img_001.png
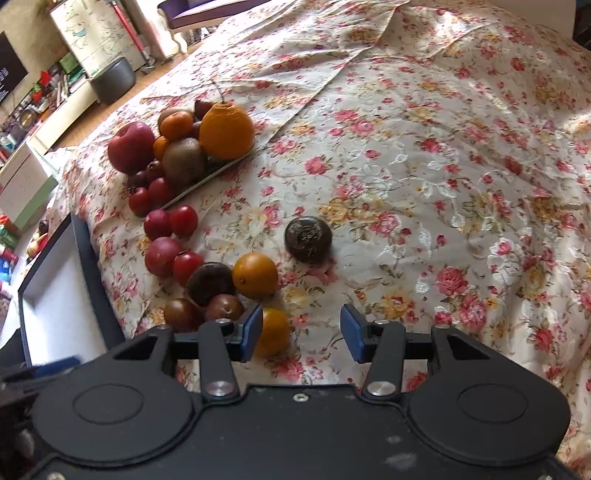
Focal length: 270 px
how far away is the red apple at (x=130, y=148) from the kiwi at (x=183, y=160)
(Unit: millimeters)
91 mm

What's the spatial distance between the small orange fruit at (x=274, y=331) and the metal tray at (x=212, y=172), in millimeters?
206 mm

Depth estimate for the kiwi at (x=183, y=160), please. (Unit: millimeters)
285 mm

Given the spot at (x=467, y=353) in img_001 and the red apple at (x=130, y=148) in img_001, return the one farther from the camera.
The red apple at (x=130, y=148) in img_001

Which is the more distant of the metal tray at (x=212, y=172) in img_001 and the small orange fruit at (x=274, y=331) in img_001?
The metal tray

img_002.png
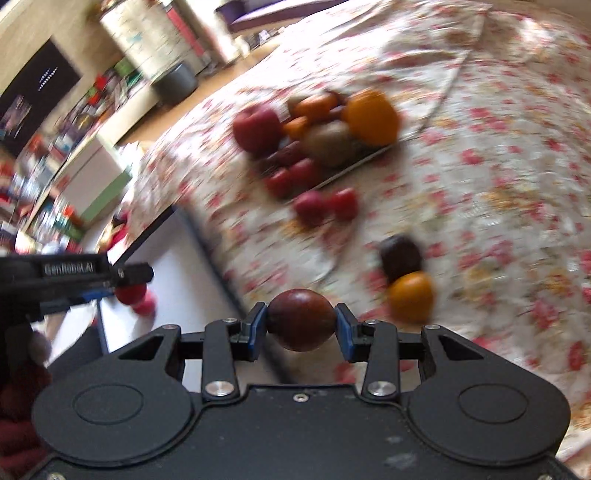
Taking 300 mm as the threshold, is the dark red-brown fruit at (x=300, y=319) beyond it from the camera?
Nope

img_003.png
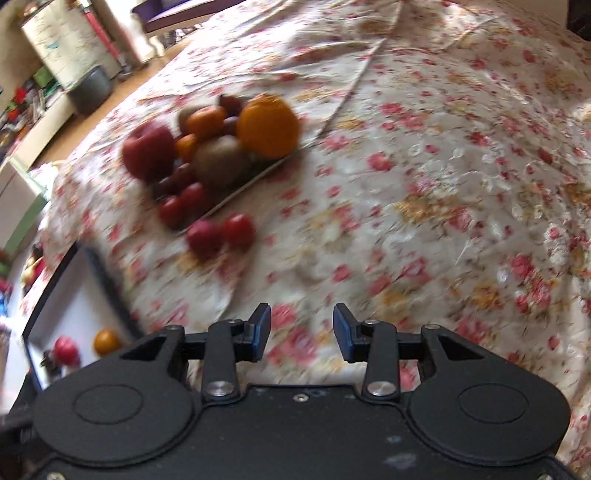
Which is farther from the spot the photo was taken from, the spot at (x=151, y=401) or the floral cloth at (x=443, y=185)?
The floral cloth at (x=443, y=185)

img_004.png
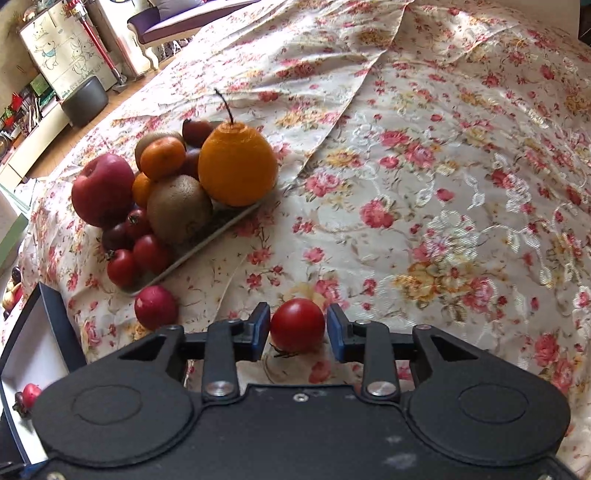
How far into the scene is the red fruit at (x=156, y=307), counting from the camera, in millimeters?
181 mm

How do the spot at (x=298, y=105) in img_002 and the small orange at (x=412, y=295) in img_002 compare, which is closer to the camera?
The small orange at (x=412, y=295) in img_002

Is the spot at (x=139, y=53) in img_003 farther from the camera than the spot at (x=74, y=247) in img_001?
Yep

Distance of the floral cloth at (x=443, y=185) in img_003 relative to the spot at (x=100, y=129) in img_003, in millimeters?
761 mm

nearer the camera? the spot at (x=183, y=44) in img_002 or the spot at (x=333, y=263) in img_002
The spot at (x=333, y=263) in img_002

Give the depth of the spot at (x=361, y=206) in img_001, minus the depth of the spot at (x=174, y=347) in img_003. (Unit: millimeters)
168 mm

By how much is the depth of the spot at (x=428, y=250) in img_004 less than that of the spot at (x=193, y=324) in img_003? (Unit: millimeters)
48 mm

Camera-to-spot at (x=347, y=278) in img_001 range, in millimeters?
216 mm

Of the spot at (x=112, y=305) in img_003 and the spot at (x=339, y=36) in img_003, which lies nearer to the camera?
The spot at (x=112, y=305) in img_003

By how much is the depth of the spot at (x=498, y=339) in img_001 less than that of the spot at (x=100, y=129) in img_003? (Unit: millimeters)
359 mm

